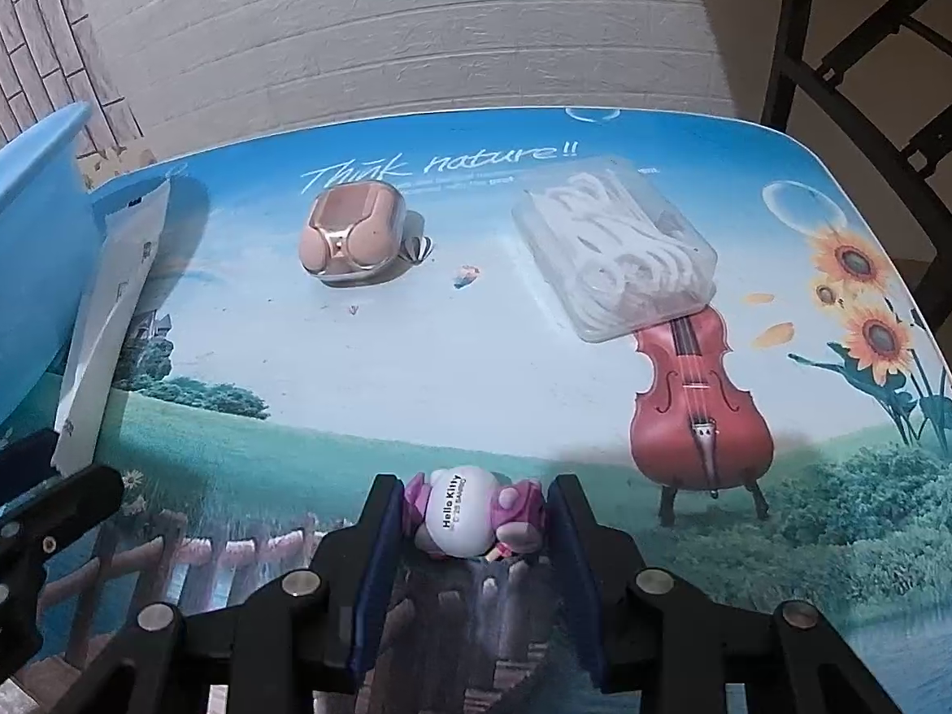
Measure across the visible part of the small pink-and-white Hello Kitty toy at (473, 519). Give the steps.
Actual span ≈ 2.2 cm
Endpoints: (472, 558), (475, 467)
Span in the image = sqrt((475 - 472)^2 + (558 - 467)^2) = 91 px
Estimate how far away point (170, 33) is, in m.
0.576
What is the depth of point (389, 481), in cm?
11.1
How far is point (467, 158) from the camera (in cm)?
25.4
